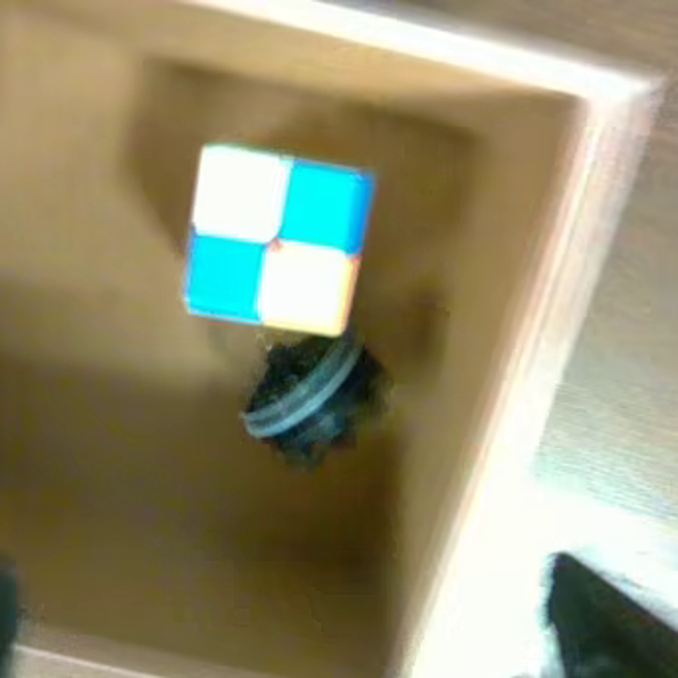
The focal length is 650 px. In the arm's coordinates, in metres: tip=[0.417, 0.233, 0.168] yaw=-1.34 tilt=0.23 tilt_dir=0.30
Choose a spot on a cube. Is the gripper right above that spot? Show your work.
Cube: pixel (278, 236)
Where the gripper would land: (272, 375)
Offset right in the image: about 0.002 m
Offset up in the image: about 0.049 m
Image right, in the arm's axes = (cos(yaw), sin(yaw)) = (cos(-1.34), sin(-1.34)) = (0.229, -0.973)
Image up, in the arm's axes = (-sin(yaw), cos(yaw)) = (0.973, 0.229)
Move = offset right * image right + offset up * image up = 0.002 * (0.229, -0.973) + 0.049 * (0.973, 0.229) = (0.048, 0.009) m
New position = tip + move = (0.417, 0.233) + (0.048, 0.009) = (0.465, 0.242) m
Length of the move = sqrt(0.048^2 + 0.009^2) = 0.049 m
Lined up (within 0.02 m)? 0.049 >= 0.02, so no
